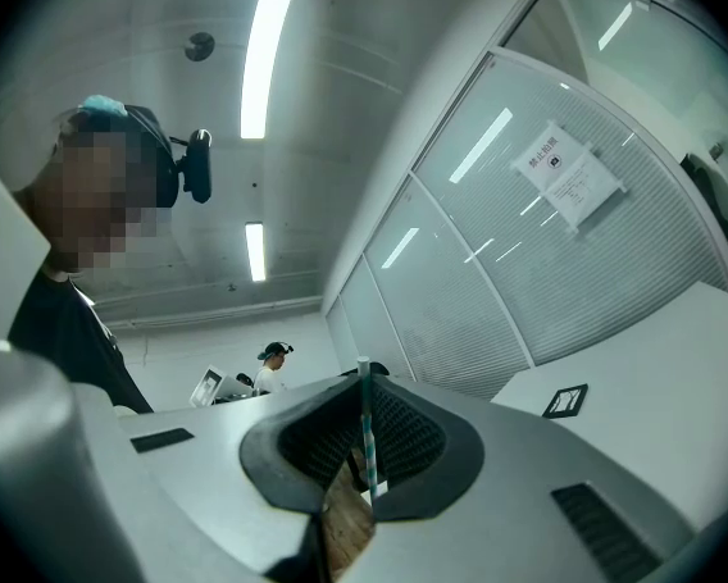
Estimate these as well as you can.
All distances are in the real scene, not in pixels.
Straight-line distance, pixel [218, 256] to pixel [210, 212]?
3.1 feet.
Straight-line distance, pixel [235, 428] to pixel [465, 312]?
4.6 feet.
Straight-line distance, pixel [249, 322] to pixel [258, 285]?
2.7 feet.
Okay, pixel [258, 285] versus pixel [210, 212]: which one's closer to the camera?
Pixel [210, 212].
